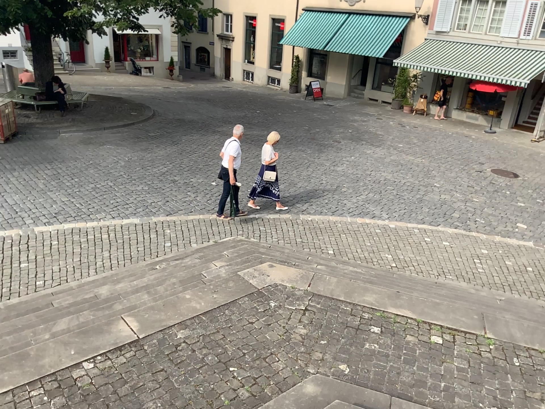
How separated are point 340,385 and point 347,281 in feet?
5.19

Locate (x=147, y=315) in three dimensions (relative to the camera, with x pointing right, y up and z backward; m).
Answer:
(-1.02, -0.93, -3.82)

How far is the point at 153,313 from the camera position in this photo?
386cm

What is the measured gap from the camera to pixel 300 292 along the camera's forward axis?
4.24 m

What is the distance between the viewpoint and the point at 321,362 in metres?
3.36

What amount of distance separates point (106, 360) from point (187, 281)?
4.34 ft

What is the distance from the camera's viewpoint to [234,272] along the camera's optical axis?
4.58 m

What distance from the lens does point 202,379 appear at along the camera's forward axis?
3119mm

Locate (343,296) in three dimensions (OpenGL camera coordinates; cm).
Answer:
(70, -85, -422)

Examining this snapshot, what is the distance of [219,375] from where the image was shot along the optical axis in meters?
3.17

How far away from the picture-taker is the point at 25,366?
124 inches

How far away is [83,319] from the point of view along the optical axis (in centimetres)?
388

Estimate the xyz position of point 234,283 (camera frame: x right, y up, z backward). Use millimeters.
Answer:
(-327, -759, -4367)

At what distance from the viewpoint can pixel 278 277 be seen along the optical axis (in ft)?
14.7
